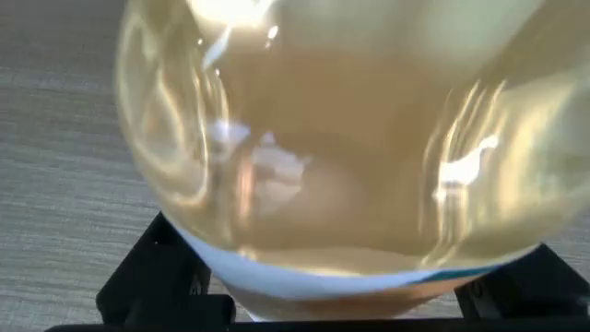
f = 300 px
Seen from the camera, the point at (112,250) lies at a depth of 16 centimetres.
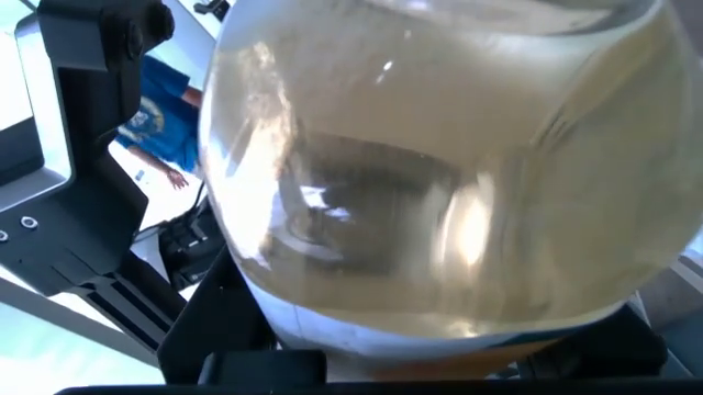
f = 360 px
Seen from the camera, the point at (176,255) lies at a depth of 68 centimetres.
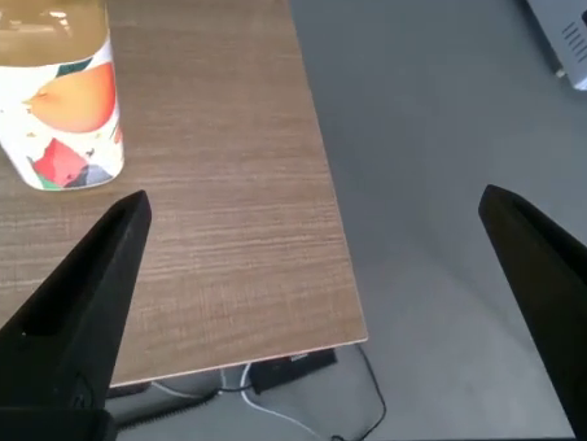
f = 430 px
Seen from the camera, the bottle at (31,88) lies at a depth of 16 centimetres.
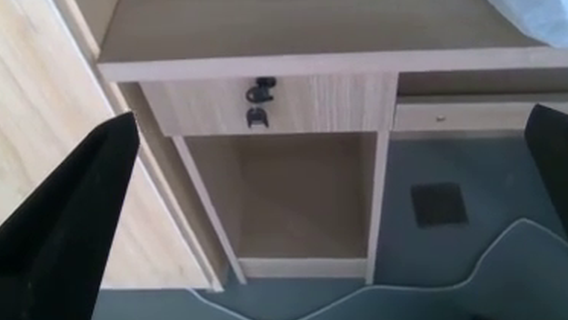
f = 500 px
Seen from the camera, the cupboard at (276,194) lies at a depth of 107 centimetres.
